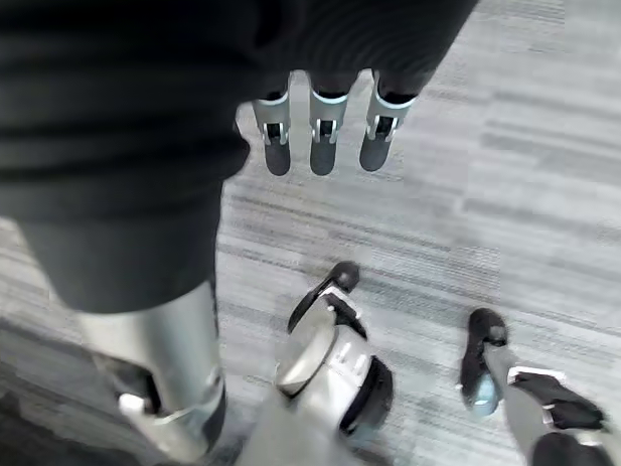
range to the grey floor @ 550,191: 60 centimeters
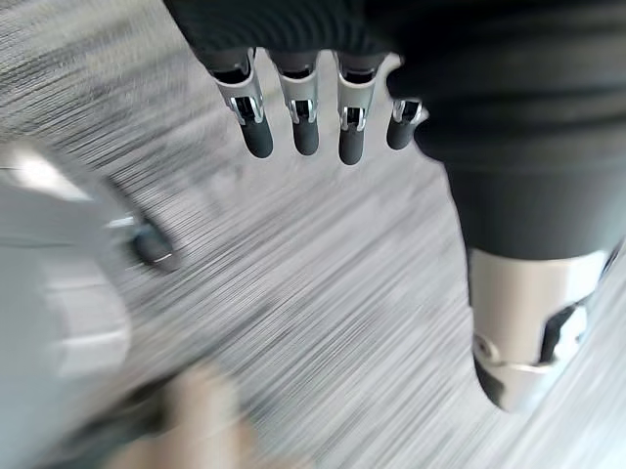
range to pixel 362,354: 74 centimeters
